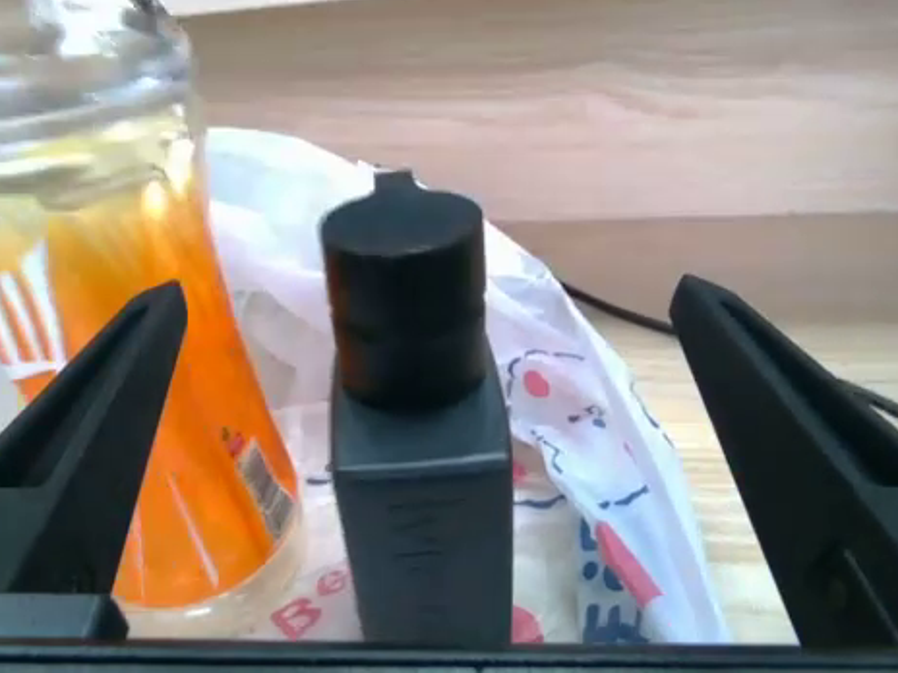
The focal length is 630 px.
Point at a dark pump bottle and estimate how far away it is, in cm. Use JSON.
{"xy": [420, 422], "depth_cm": 12.3}
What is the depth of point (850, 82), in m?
0.35
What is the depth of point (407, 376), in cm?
12.0
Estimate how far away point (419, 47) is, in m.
0.38
